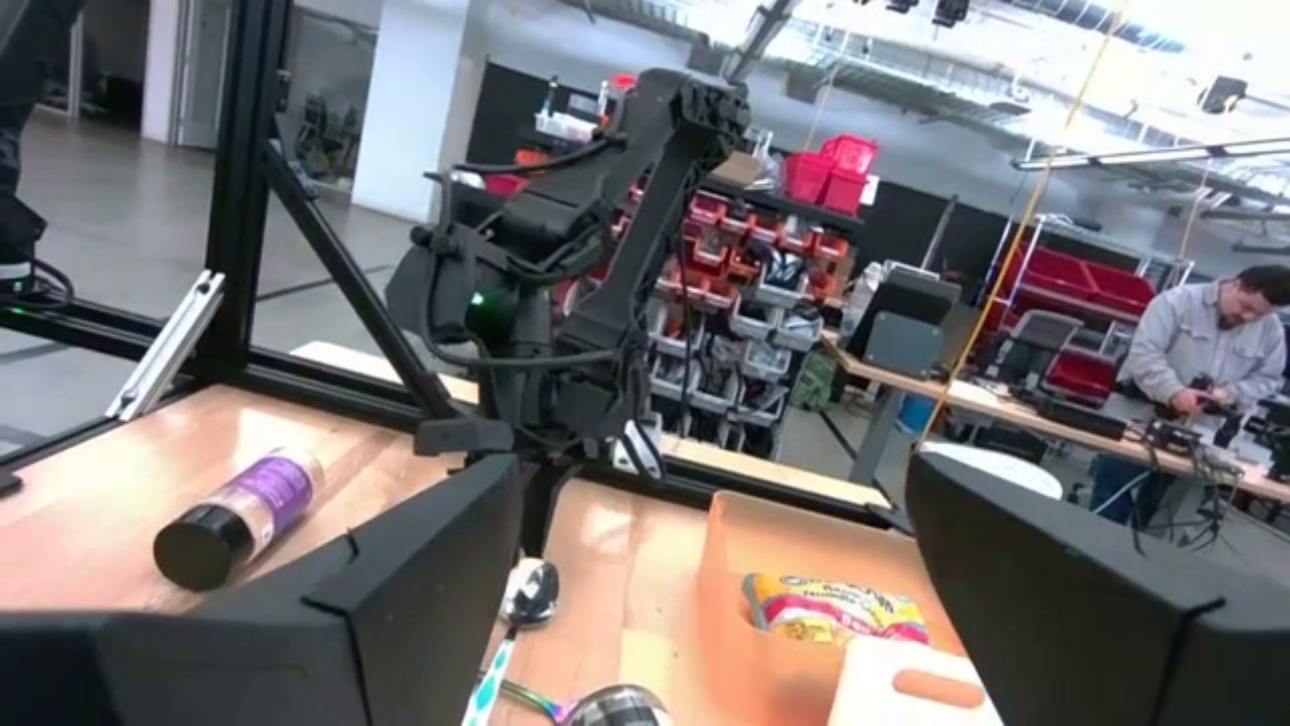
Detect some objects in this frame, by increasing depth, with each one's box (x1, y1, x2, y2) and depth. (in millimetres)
1. purple bottle: [153, 448, 325, 591], 364 mm
2. white cutting board: [828, 635, 1002, 726], 367 mm
3. orange plastic bin: [697, 492, 965, 726], 384 mm
4. yellow snack bag: [744, 573, 929, 645], 450 mm
5. red storage bin: [820, 135, 879, 175], 2134 mm
6. red storage bin: [786, 151, 834, 204], 2152 mm
7. red storage bin: [820, 167, 867, 216], 2152 mm
8. red storage bin: [812, 234, 849, 260], 2206 mm
9. red storage bin: [728, 250, 760, 284], 2212 mm
10. red storage bin: [703, 278, 738, 309], 2251 mm
11. red storage bin: [1044, 349, 1115, 407], 3459 mm
12. black office chair: [986, 311, 1082, 387], 3465 mm

